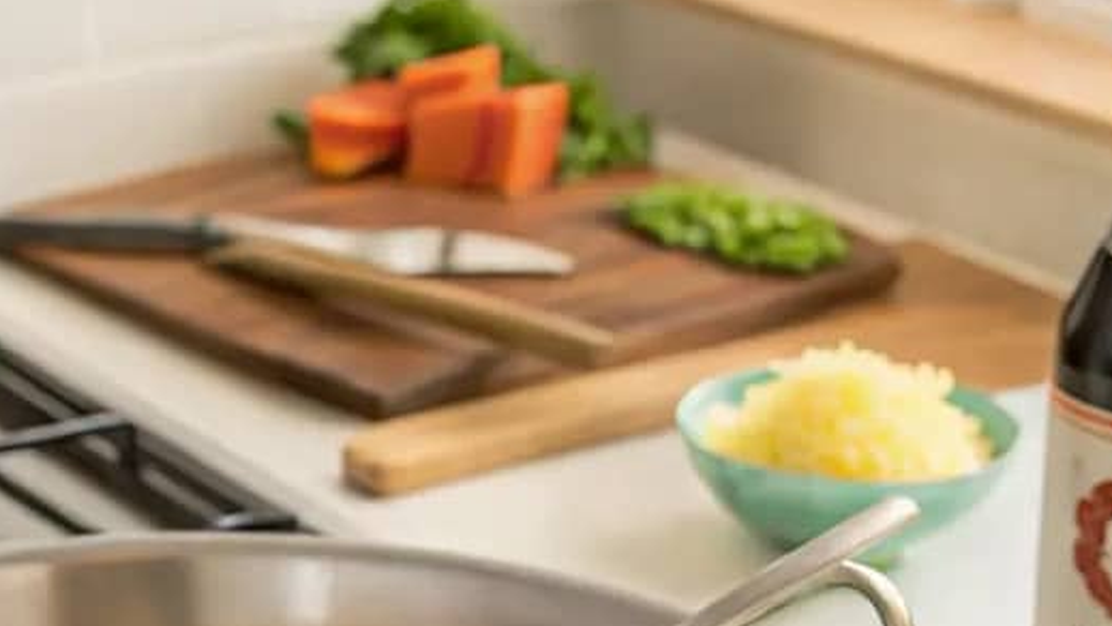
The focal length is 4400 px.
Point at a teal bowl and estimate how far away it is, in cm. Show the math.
Location: (830, 498)
Edges: (695, 466), (993, 485)
Size in the image = sqrt((993 - 695)^2 + (485 - 466)^2) = 299 px
True size ≈ 9.6 cm
Distance = focal length * true size / size in the image = 4400 * 9.6 / 299 = 141.3 cm
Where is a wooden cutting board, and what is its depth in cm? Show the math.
Location: (427, 350)
Edges: (26, 258), (888, 284)
Size in the image = sqrt((888 - 26)^2 + (284 - 258)^2) = 862 px
True size ≈ 32.0 cm
Distance = focal length * true size / size in the image = 4400 * 32.0 / 862 = 163.3 cm
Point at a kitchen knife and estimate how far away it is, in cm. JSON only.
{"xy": [268, 230], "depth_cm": 166.8}
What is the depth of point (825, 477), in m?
1.411
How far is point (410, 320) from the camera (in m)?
1.613
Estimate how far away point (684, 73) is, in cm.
191.5
